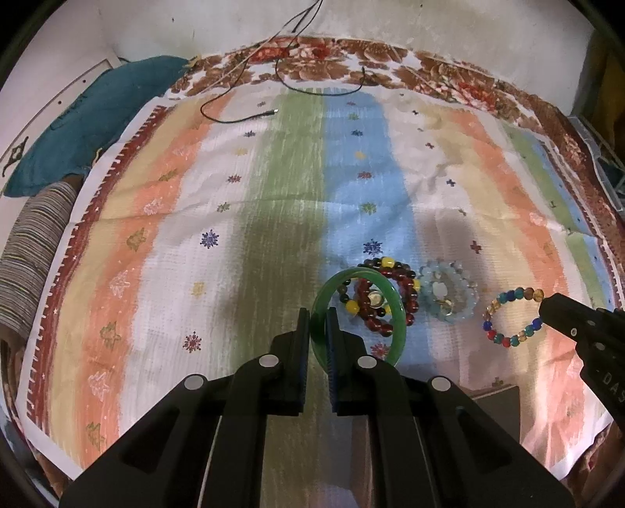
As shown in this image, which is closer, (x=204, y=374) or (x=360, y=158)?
(x=204, y=374)

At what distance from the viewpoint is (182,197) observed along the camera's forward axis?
11.78 inches

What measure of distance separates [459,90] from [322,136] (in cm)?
54.6

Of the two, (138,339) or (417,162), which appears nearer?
(138,339)

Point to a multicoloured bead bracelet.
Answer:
(511, 318)

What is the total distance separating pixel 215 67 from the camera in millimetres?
531

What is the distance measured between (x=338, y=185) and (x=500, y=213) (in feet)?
0.854

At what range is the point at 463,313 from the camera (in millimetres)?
223

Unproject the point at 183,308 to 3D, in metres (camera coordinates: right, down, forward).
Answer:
(-0.140, 0.052, 0.221)

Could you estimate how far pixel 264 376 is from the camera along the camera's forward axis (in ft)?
0.225

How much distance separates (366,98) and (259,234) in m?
0.419

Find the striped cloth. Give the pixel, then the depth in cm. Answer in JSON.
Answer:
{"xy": [273, 203], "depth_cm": 28.9}

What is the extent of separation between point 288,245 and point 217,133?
288 mm

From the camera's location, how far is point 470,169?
33.6cm

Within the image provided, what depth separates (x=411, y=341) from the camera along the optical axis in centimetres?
21.4

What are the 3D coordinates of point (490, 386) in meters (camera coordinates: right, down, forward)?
(0.188, 0.139, 0.182)

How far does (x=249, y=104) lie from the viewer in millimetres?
426

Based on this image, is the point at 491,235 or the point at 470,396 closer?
the point at 470,396

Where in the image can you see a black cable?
(265, 114)

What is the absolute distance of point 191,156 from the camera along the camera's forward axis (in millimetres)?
347
